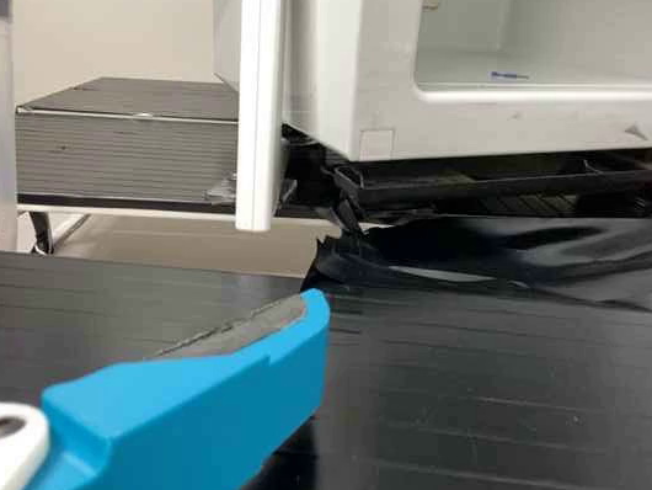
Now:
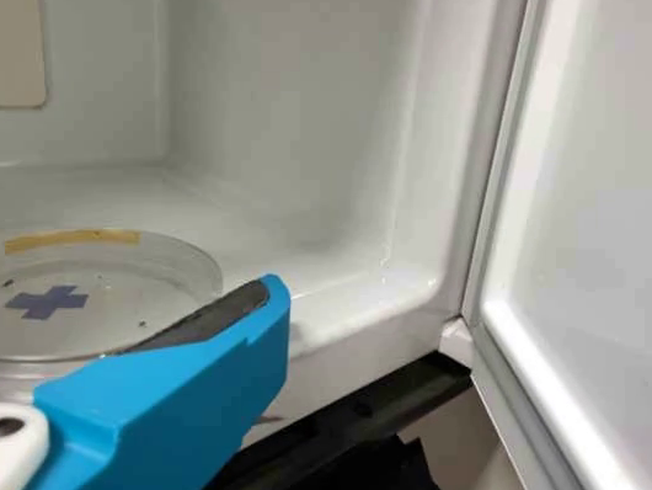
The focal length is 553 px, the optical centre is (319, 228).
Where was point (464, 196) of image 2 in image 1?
out of view
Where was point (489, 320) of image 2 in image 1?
out of view
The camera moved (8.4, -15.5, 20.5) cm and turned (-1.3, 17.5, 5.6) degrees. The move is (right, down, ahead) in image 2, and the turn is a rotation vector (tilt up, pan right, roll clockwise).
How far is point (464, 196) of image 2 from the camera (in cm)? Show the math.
Match in image 1: out of view, so can't triangulate
Depth by eye ≈ 24.6 cm
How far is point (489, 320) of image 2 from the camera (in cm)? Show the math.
Match in image 1: out of view, so can't triangulate
Depth by eye ≈ 24.0 cm
